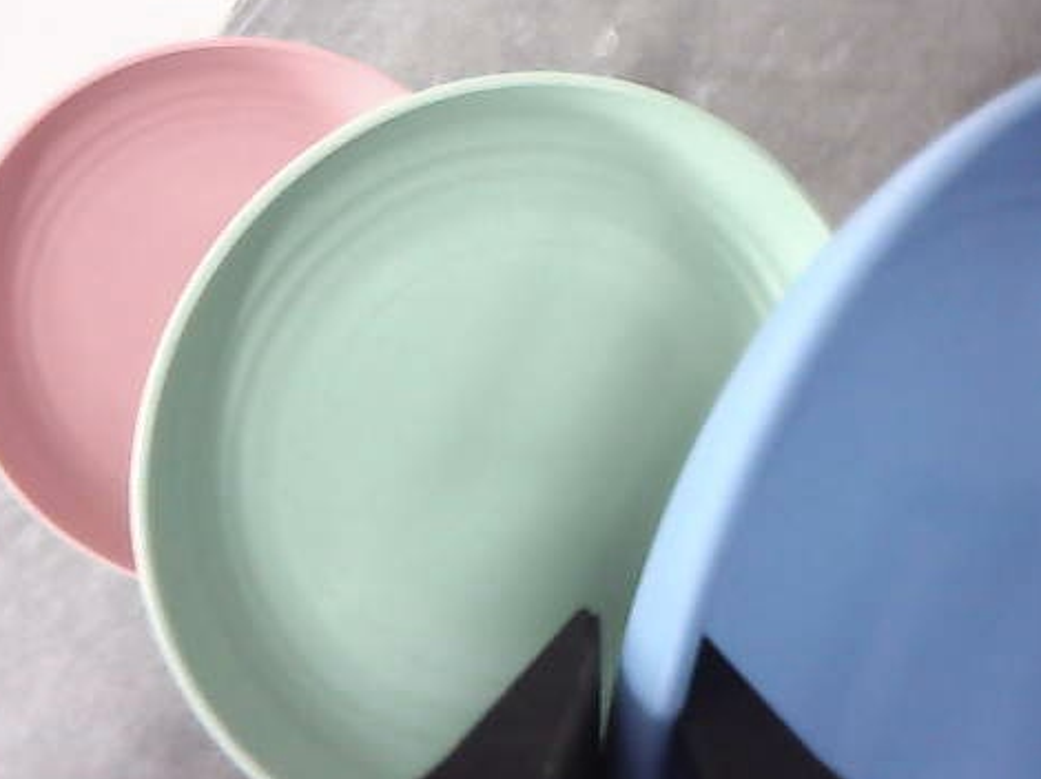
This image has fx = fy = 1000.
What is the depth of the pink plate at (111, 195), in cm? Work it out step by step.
Physical span ≈ 16.6 cm
Opposite edges: (4, 469), (248, 40)
Apparent span = √((248 − 4)² + (469 − 40)²) = 494 px
Distance = focal length × physical span ÷ apparent span = 1000 × 16.6 ÷ 494 = 33.6 cm
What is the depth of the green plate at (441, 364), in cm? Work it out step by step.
Physical span ≈ 17.8 cm
Opposite edges: (250, 771), (597, 81)
Apparent span = √((597 − 250)² + (771 − 81)²) = 772 px
Distance = focal length × physical span ÷ apparent span = 1000 × 17.8 ÷ 772 = 23.1 cm
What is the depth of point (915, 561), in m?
0.165
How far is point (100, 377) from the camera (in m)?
0.363
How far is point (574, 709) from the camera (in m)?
0.095
